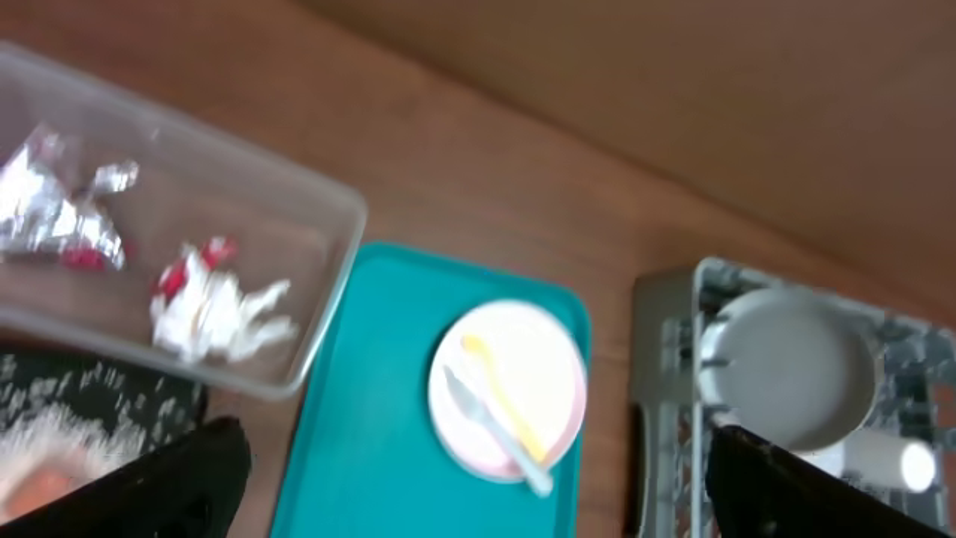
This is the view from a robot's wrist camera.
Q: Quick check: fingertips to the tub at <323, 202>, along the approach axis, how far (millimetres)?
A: 364 mm
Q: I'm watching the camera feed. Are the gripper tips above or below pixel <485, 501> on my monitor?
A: above
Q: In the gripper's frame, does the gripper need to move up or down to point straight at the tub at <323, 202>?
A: down
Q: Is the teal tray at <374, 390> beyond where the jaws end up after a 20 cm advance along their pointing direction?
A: yes
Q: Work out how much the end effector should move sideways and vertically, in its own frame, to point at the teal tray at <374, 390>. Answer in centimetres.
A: left by 10.7 cm, then down by 25.5 cm
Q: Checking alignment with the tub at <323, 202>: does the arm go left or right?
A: left
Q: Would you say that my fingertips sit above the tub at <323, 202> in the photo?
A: no
